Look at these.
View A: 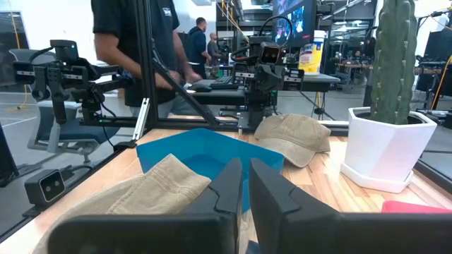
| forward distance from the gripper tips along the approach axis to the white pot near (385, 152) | 28 centimetres. |
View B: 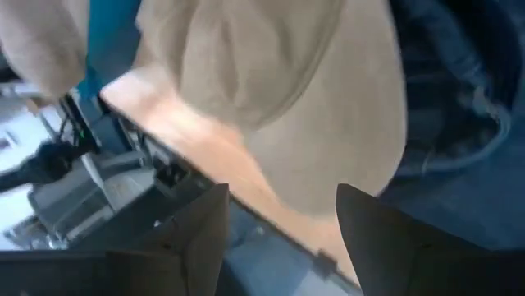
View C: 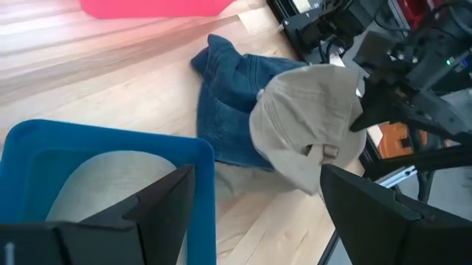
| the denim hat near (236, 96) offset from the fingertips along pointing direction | 24 centimetres. |
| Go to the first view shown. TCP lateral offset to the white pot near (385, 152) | 29 centimetres to the right. |
